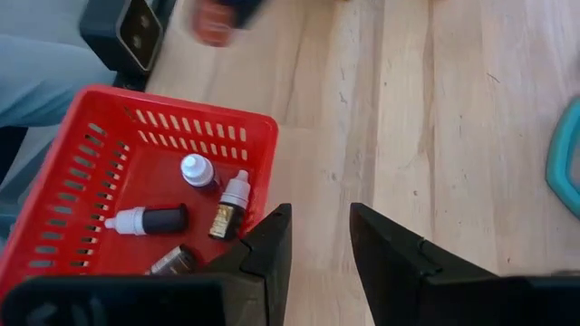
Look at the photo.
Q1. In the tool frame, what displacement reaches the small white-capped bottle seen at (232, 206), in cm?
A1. left 4.8, then down 3.4, then forward 6.8

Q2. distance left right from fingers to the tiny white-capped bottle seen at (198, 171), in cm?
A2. left 6.5

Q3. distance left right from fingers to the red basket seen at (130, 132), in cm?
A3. left 11.8

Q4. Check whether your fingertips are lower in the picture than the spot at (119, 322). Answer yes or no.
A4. No

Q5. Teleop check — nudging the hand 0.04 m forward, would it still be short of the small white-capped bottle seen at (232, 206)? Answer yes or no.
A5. Yes

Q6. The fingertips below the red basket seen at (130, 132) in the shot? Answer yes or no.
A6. Yes

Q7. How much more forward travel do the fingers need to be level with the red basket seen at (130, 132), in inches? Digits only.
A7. 3.6

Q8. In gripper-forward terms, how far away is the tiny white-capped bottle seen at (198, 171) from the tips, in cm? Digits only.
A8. 6.1

